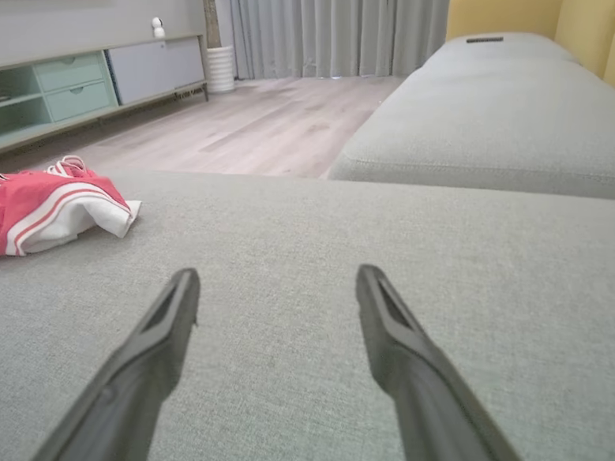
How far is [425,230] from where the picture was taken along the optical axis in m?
0.338

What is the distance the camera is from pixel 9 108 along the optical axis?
6.468 feet

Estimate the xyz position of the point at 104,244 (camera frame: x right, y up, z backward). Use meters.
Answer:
(-0.193, -0.013, -0.354)

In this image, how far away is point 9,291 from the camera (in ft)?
0.991

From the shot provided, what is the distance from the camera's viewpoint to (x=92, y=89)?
7.248 feet

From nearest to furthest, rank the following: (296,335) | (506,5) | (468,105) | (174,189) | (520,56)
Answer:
(296,335), (174,189), (468,105), (520,56), (506,5)

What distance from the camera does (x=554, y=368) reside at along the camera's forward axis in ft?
0.686

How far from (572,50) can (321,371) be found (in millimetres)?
2125

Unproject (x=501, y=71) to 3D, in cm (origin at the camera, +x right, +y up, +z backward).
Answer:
(52.4, 43.1, -111.2)

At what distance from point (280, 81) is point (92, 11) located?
1.799 meters

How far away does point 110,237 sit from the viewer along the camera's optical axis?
365 millimetres

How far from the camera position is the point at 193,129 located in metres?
2.429

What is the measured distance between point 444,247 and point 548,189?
0.367 meters

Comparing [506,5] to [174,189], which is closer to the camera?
[174,189]

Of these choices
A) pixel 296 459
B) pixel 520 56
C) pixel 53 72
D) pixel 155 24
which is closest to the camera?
pixel 296 459

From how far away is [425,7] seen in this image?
3.437 metres

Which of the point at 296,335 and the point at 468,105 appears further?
the point at 468,105

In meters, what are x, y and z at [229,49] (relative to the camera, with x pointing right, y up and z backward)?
(-0.699, 1.614, -3.475)

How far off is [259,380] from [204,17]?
392.5 cm

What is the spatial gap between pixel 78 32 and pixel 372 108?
1980mm

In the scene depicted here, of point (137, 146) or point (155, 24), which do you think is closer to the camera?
point (137, 146)

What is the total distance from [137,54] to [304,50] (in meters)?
1.921

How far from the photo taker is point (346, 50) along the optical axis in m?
3.800
